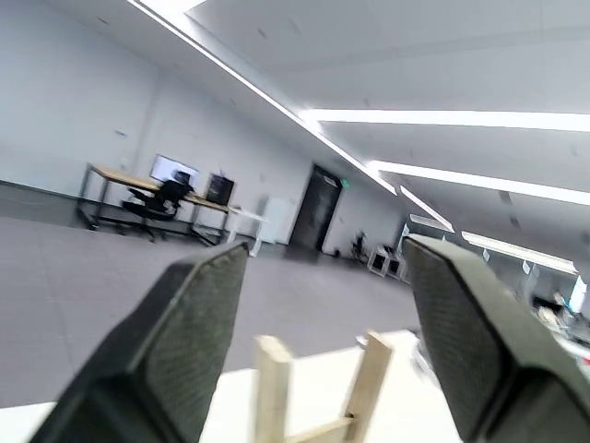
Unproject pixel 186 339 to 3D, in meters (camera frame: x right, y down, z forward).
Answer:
(-0.028, 0.024, 0.066)

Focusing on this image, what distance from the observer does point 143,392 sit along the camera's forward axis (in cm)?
5.5

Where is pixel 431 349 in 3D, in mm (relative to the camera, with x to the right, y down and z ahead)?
(35, 31, 78)

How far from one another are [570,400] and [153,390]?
0.074 meters

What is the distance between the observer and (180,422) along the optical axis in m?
0.064

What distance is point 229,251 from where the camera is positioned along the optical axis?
0.082m

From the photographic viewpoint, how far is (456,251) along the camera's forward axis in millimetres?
73

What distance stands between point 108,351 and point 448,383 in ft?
0.254

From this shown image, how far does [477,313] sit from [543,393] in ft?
0.052

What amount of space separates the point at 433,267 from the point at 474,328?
0.019 meters

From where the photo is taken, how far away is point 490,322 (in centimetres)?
5.4

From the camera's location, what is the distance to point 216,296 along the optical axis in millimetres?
76

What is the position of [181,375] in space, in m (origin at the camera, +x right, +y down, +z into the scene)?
(-0.028, 0.032, 0.064)

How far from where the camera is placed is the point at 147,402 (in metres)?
0.056

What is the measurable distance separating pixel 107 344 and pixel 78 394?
0.033 ft

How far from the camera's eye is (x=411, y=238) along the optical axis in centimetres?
8.7

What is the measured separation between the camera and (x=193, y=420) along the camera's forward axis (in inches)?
2.68
